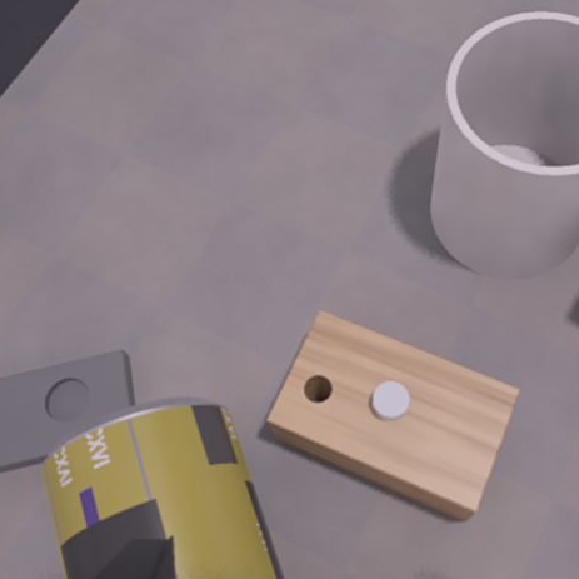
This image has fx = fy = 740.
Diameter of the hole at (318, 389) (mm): 10
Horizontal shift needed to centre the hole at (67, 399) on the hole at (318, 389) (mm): 101
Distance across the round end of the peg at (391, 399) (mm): 13
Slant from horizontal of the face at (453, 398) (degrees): 0
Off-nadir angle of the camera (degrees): 24
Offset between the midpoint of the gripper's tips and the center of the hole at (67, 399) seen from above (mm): 142
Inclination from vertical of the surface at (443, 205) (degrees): 0
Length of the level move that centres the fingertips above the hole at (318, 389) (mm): 69
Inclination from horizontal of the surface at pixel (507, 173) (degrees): 89
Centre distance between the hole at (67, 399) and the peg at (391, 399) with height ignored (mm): 128
